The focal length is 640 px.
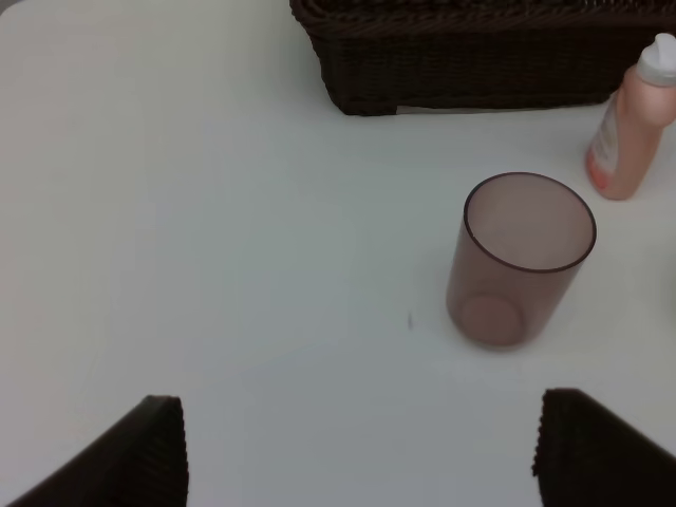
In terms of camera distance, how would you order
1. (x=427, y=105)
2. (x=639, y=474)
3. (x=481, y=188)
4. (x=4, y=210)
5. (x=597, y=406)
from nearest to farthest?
(x=639, y=474), (x=597, y=406), (x=481, y=188), (x=4, y=210), (x=427, y=105)

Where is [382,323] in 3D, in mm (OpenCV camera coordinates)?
(25, 42, 415)

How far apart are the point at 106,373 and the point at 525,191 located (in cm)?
27.1

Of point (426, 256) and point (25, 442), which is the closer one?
point (25, 442)

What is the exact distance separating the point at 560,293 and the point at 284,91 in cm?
30.6

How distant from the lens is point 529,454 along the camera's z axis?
36.5 cm

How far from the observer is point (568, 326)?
41.4 cm

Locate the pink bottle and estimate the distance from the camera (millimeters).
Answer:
(631, 138), 435 millimeters

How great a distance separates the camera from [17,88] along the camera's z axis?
0.54 meters

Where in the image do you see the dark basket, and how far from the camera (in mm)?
[475, 74], 494 mm

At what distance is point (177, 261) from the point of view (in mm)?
441

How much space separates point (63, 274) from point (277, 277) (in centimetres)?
14.3

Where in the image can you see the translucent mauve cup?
[518,259]

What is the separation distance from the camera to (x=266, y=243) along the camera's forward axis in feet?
1.48

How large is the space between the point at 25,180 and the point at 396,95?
11.38 inches

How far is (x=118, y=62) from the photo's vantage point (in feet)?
1.85

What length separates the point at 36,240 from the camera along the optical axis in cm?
45.0

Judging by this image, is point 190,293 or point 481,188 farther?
point 190,293

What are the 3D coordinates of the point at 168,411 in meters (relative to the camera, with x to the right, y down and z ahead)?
(-0.030, 0.026, 0.111)

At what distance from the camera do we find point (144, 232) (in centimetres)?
45.5
